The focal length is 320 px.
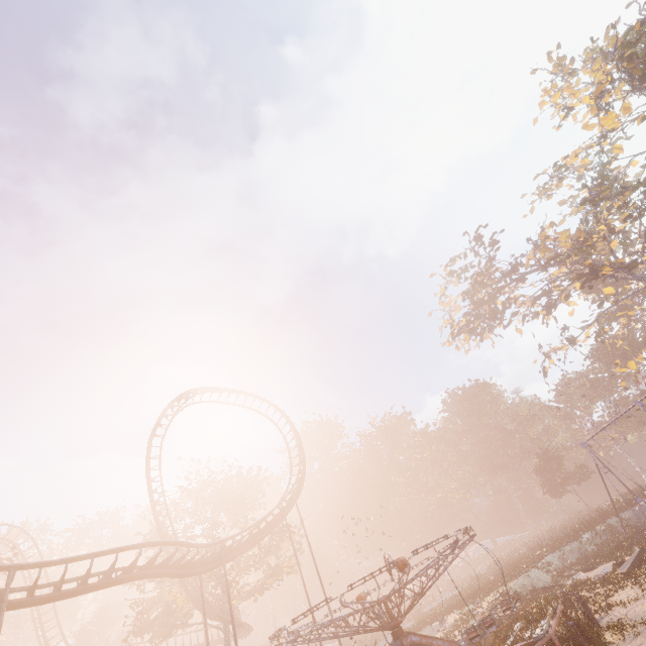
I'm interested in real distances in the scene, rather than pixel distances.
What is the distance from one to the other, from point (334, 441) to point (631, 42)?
3067 inches

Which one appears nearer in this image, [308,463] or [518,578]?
[518,578]

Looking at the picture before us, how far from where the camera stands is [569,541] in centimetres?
2848

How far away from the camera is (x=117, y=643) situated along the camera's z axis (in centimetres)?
4616

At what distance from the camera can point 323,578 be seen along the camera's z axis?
63.0 metres

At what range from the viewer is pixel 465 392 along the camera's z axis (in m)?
65.4

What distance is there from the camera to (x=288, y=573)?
32.7 m

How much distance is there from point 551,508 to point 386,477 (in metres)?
30.4

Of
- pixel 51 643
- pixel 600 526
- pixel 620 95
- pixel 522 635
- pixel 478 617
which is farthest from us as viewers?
pixel 51 643

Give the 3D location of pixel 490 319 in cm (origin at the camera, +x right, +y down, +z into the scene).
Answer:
(1757, -37, 3397)

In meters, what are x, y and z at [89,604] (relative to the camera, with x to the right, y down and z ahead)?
(-45.06, 54.20, 62.28)

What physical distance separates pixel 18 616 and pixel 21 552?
20.8m

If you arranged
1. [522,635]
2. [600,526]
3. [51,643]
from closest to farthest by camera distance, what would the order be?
[522,635]
[600,526]
[51,643]

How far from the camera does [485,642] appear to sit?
11.3 m

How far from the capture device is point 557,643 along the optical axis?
31.8ft

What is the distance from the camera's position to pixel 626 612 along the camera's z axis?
10.5 m

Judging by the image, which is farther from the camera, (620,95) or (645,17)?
(620,95)

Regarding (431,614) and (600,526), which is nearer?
(600,526)

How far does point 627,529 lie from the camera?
26406mm

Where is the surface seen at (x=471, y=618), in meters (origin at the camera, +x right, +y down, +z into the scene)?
(9.98, 19.80, 21.66)

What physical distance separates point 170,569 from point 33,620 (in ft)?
124

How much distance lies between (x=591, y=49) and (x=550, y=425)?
54.5 meters

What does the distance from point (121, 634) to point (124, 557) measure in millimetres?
40336
